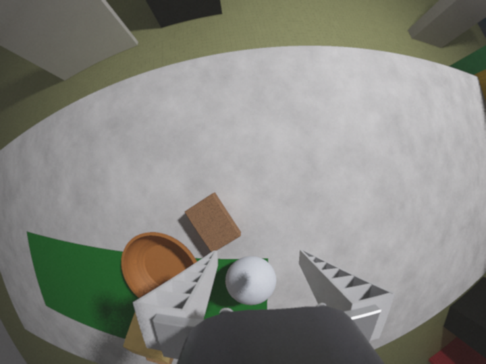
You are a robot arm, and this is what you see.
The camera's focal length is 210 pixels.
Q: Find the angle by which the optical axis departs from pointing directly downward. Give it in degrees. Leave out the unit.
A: 1
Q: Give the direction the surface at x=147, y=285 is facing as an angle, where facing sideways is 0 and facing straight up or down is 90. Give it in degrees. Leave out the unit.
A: 46
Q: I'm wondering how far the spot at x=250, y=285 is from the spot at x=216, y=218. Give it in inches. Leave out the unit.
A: 3.7
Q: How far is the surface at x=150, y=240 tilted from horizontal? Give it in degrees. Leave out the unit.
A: 46
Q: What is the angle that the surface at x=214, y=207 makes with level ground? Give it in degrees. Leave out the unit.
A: 1
